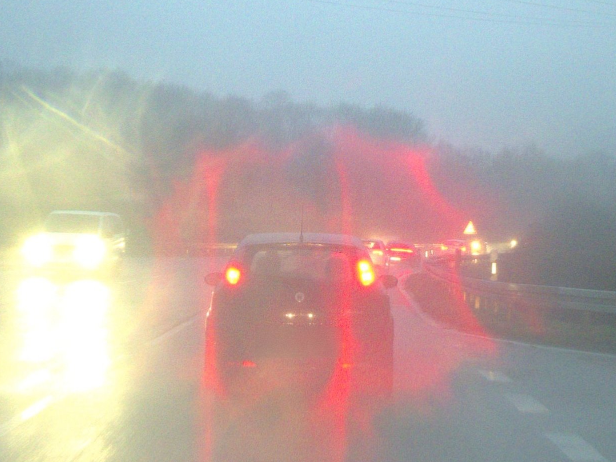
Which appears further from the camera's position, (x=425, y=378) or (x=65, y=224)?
(x=65, y=224)

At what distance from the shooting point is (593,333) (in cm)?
2428

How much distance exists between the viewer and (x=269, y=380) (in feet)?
44.9

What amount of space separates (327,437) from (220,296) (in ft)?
4.62

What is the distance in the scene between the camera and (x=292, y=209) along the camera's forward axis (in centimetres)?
1381

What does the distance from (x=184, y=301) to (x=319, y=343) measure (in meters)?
1.12

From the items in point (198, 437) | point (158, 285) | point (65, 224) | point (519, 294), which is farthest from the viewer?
point (65, 224)

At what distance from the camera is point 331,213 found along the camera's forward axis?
13829 mm

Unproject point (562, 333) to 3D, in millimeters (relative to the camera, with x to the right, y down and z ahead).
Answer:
(3774, 1508, 25365)

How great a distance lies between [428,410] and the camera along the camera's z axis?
1363 centimetres

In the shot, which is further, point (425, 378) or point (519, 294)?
point (519, 294)

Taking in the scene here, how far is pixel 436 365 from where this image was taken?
538 inches

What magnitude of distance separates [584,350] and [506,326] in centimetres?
470

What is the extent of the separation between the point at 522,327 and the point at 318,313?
42.9 ft

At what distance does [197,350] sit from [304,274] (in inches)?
41.4

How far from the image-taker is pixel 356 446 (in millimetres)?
13543

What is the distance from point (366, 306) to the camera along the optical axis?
13635 millimetres

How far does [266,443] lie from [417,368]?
134cm

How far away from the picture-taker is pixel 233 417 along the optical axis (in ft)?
44.7

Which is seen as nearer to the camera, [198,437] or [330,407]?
[198,437]

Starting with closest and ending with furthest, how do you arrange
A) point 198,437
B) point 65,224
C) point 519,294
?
point 198,437 → point 519,294 → point 65,224

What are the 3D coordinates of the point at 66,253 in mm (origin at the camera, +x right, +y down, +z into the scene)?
(-6661, 605, 47328)

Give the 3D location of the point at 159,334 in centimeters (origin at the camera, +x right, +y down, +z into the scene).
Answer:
(-120, 83, 1384)
